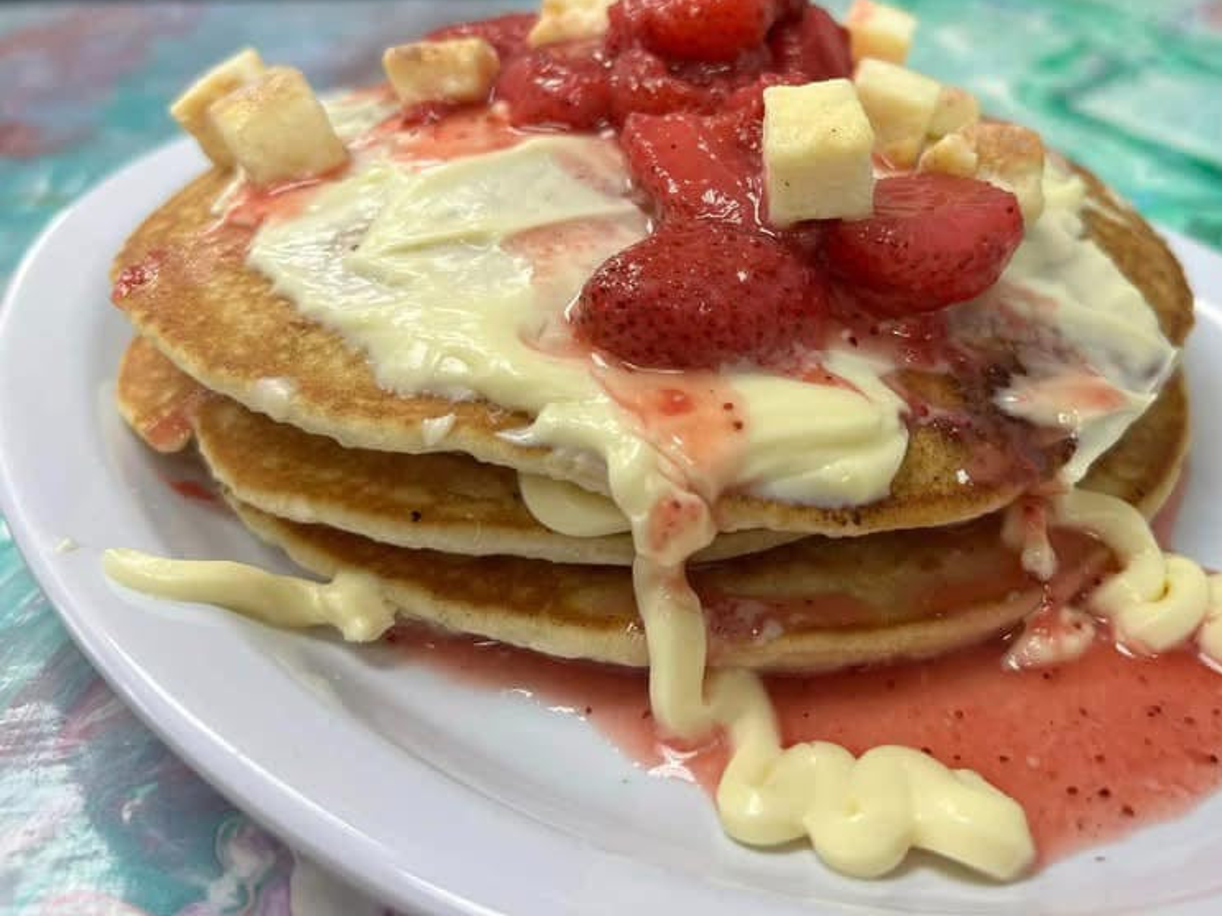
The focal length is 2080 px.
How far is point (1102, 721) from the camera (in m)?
0.259
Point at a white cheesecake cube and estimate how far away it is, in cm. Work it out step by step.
Position in the image: (816, 153)
Endpoints: (811, 83), (821, 219)
Apparent size = √((821 − 811)² + (219 − 83)²) = 136 px
Real size ≈ 1.7 cm
Depth = focal length × real size ÷ apparent size = 2080 × 1.7 ÷ 136 = 26.0 cm
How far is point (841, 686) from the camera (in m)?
0.264
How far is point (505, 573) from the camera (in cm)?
26.7
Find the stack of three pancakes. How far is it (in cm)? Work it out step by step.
Position in the image: (550, 558)
Endpoints: (122, 410), (1109, 558)
Apparent size = √((1109 − 122)² + (558 − 410)²) = 998 px
Real size ≈ 12.7 cm
Depth = focal length × real size ÷ apparent size = 2080 × 12.7 ÷ 998 = 26.5 cm
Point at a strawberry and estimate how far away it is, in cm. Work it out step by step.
Position in the image: (703, 298)
Endpoints: (571, 308), (824, 291)
Apparent size = √((824 − 571)² + (308 − 291)²) = 254 px
Real size ≈ 3.1 cm
Depth = focal length × real size ÷ apparent size = 2080 × 3.1 ÷ 254 = 25.4 cm
